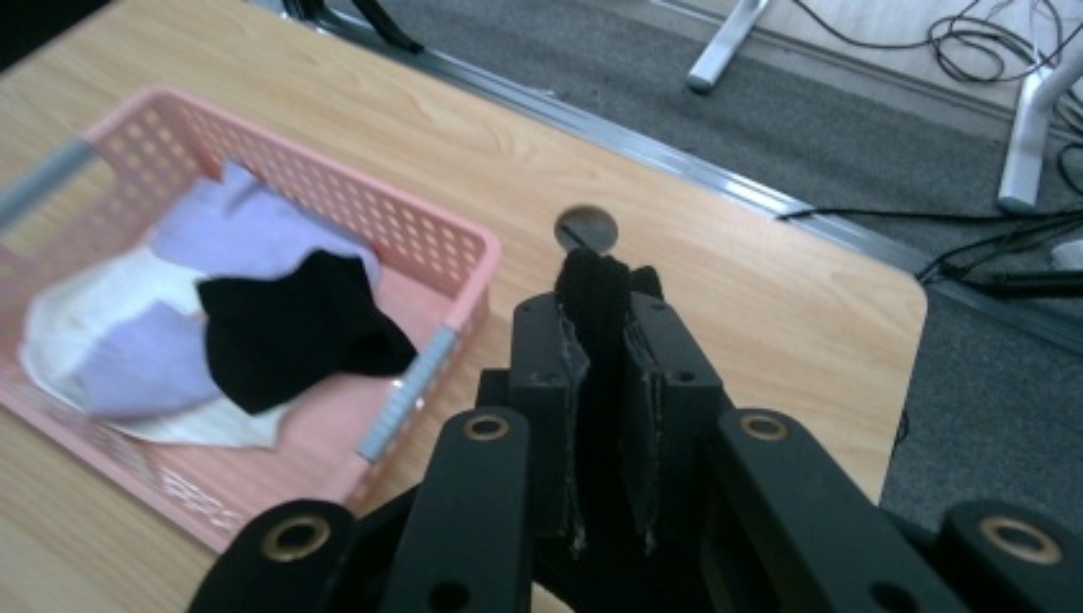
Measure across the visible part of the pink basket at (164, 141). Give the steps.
True size ≈ 21.2 cm
Edge pixels: (98, 468), (310, 155)
Apparent size = √((310 - 98)² + (468 - 155)²) = 378 px
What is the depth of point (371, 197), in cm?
35.8
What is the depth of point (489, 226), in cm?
43.4
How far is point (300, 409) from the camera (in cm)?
36.2
